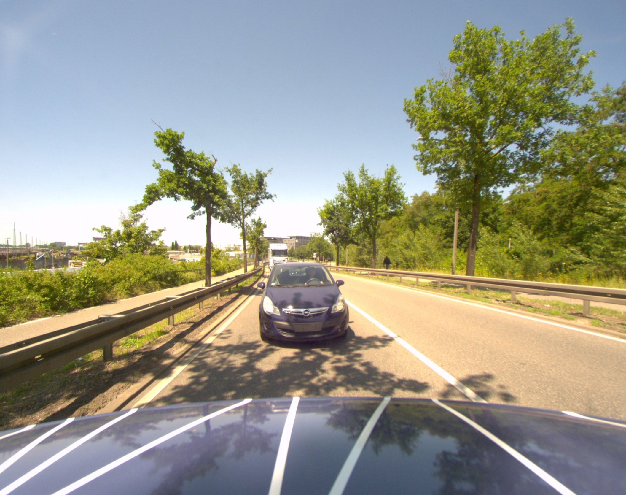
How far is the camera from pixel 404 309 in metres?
8.63

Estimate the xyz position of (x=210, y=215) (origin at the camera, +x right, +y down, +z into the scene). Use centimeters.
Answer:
(-417, -126, 1072)

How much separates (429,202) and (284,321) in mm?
38442

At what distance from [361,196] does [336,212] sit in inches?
615

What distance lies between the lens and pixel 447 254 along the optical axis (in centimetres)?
3067

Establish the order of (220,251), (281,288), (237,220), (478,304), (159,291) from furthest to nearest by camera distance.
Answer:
1. (220,251)
2. (237,220)
3. (159,291)
4. (478,304)
5. (281,288)

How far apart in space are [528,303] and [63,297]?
14.0 m

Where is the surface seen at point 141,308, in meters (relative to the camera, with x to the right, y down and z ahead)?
(-5.69, 2.02, 8.51)

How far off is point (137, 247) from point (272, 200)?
10.8 m

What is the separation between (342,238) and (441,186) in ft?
79.4

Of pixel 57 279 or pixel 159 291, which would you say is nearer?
pixel 57 279

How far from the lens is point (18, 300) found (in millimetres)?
6057

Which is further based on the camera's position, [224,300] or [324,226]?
[324,226]

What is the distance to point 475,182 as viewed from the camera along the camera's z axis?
37.8 ft

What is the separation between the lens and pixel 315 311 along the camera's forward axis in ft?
15.3

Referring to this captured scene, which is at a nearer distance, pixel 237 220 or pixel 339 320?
pixel 339 320

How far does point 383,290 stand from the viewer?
13671 mm

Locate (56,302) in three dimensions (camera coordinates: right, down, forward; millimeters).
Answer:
(-6876, 1458, 6730)

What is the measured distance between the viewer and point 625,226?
1258 centimetres

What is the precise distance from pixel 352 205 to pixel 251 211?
28.1 feet

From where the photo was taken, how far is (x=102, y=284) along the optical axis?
879 cm

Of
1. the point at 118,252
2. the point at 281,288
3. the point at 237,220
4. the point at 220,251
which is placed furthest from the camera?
the point at 220,251

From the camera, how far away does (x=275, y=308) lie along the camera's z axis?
15.3 feet
